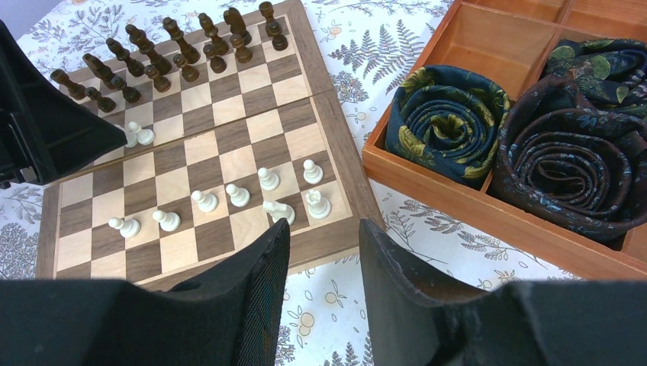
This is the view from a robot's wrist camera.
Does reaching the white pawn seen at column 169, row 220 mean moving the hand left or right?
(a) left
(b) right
(a)
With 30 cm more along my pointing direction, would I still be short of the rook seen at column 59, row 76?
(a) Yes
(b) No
(b)
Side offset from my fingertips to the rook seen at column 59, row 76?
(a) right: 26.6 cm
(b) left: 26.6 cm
(b)
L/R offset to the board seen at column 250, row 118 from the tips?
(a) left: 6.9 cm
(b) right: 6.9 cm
(a)
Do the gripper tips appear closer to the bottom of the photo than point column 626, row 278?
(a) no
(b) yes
(a)
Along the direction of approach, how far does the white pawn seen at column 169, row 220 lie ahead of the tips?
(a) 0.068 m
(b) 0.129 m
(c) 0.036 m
(a)
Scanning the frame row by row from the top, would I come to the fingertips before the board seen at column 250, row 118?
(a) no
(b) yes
(a)
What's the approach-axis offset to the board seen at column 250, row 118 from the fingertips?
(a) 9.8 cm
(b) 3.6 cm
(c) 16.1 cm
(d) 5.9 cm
(c)
